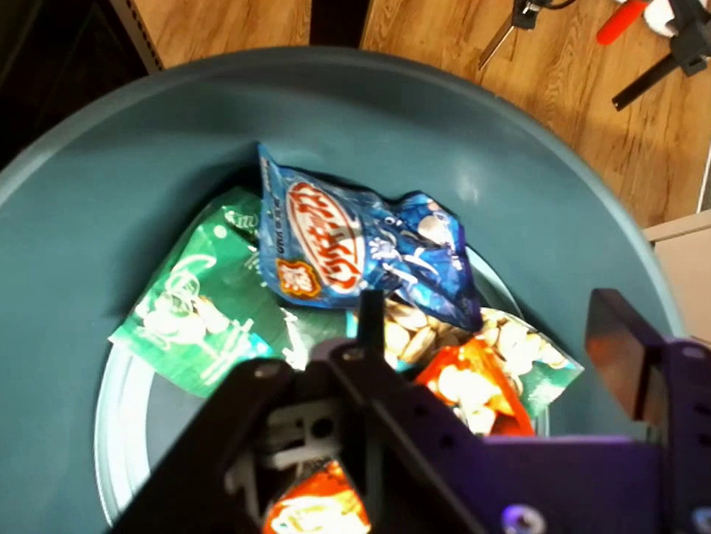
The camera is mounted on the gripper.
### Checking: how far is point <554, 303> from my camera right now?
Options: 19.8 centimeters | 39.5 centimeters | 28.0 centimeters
28.0 centimeters

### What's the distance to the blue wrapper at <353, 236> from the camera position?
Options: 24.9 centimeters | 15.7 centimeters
24.9 centimeters

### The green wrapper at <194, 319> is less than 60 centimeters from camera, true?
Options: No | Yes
Yes

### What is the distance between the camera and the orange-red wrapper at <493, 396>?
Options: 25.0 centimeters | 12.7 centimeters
25.0 centimeters

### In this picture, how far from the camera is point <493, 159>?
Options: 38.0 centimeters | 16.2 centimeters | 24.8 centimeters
24.8 centimeters

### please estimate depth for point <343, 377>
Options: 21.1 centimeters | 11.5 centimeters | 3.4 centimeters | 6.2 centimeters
11.5 centimeters

